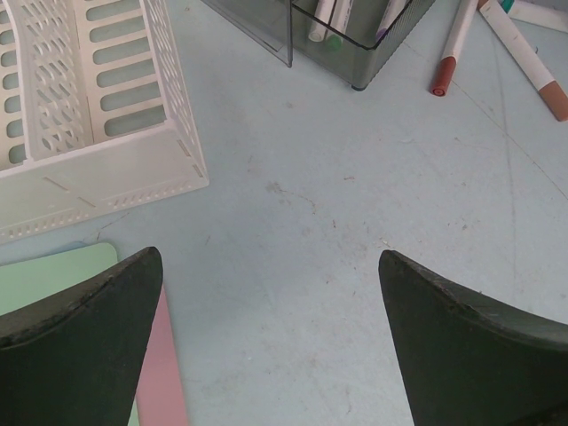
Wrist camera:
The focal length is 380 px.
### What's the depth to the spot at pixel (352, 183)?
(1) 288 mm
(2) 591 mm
(1)

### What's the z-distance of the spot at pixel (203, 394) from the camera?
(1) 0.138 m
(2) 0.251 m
(2)

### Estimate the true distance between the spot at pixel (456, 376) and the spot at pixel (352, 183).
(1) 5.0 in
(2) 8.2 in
(2)

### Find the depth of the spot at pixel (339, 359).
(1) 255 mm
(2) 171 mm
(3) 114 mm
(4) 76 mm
(1)

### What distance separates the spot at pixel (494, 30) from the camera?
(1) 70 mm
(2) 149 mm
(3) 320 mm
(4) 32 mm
(3)

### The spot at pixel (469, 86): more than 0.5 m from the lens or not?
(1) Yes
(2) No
(2)

